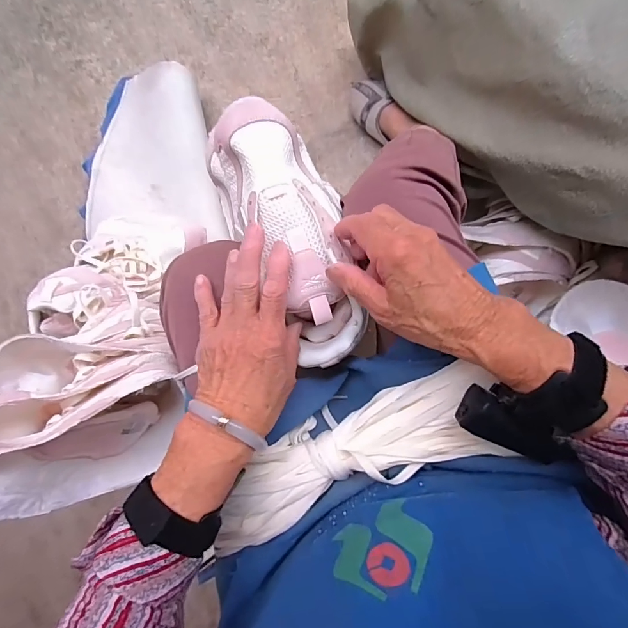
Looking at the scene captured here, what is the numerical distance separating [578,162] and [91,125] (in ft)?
2.927

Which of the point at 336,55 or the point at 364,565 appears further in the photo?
the point at 336,55

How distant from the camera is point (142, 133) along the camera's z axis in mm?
740

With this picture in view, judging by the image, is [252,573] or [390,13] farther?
[390,13]

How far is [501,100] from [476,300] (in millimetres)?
368

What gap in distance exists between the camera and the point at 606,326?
0.547 m

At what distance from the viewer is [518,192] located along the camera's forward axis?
509mm

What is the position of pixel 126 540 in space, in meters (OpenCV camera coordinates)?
(-0.120, 0.145, 0.257)

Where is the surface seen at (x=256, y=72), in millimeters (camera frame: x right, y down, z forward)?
(-114, -475, 792)

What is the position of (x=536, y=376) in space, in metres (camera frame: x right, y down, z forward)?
(0.136, 0.039, 0.246)

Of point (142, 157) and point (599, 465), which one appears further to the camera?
point (142, 157)

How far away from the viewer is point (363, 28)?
64.4cm

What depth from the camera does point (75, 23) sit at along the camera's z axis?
2.855 ft

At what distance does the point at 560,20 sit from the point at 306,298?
1.372 feet

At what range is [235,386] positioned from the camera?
11.51 inches

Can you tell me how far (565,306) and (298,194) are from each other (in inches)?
17.78

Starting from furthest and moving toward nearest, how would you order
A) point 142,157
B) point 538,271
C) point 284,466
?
point 142,157, point 538,271, point 284,466

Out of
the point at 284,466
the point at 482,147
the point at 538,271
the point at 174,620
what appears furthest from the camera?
the point at 538,271

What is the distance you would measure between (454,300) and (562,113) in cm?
33.5

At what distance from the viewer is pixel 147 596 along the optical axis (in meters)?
0.247

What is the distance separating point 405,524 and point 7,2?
1.277m

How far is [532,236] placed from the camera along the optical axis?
1.814ft

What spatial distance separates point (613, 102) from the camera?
403mm
